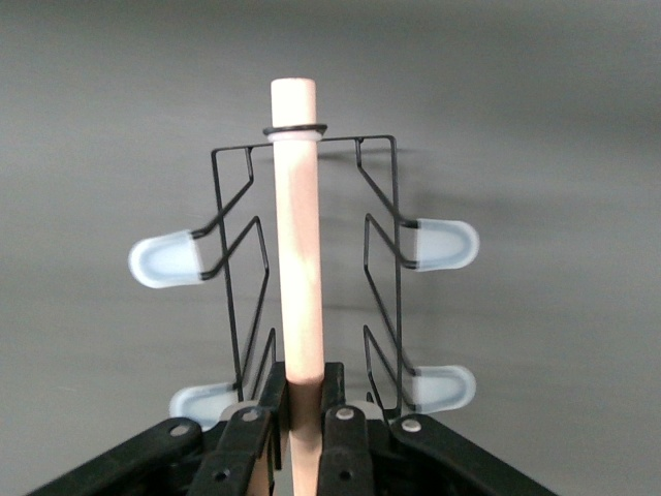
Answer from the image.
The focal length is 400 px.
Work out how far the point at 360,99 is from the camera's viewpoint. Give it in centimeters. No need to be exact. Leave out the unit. 35
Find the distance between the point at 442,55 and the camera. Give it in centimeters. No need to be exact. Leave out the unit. 34
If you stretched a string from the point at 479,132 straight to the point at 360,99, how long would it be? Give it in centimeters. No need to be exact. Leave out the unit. 11
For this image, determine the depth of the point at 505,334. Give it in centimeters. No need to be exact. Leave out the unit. 40
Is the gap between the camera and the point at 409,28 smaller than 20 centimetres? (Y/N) N
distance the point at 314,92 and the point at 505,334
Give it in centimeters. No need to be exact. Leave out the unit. 35
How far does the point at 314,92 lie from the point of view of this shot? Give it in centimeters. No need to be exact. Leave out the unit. 12
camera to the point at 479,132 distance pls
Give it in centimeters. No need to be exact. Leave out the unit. 35
